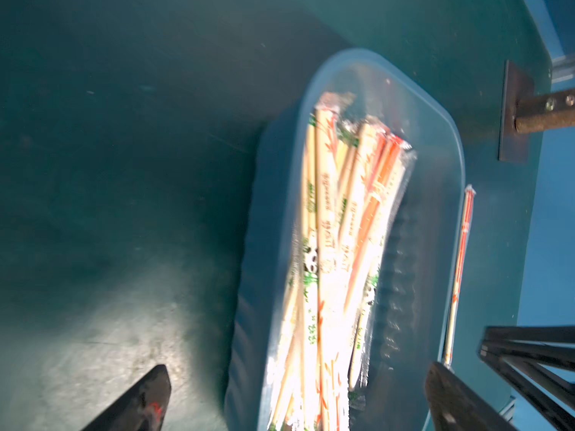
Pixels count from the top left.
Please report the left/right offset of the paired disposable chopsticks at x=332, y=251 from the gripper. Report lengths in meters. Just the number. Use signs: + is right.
0.023
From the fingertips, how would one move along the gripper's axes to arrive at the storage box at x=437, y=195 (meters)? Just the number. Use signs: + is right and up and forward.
0.111, 0.005, 0.126
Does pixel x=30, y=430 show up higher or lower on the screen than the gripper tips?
lower
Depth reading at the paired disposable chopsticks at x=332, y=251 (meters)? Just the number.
0.178
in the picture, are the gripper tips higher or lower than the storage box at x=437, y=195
lower
